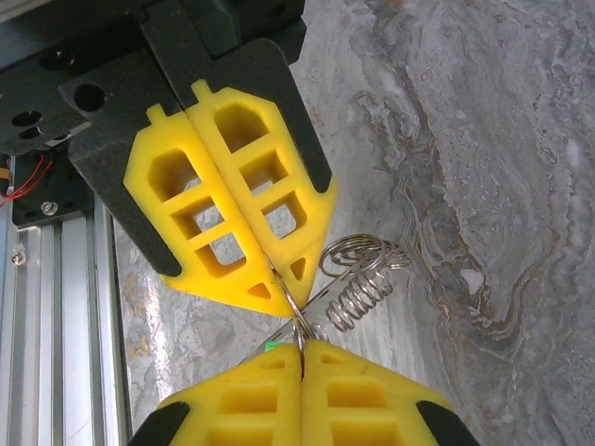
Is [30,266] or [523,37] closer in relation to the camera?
[30,266]

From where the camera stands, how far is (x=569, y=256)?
1.043ft

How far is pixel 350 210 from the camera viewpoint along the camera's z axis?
1.119 feet

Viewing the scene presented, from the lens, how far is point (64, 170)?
355 mm

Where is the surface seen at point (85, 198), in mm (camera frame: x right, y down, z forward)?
(-199, -23, 343)

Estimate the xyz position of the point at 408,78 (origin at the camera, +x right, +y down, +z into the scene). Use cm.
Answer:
(12.4, -16.1, 40.8)

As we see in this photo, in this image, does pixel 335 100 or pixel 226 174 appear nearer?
pixel 226 174

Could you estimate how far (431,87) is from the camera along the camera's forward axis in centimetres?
40.2

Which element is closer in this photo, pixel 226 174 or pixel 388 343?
pixel 226 174

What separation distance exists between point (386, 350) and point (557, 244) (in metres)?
0.183

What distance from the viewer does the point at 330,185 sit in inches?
3.73

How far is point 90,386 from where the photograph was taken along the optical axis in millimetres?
283

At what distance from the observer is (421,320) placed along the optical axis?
298 mm

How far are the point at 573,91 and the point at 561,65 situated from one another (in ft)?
0.129

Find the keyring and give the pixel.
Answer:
[300,322]

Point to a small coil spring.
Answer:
(358, 297)

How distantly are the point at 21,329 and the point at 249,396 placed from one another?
0.321 m

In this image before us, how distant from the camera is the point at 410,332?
0.294 meters

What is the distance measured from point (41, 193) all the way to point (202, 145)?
343 mm
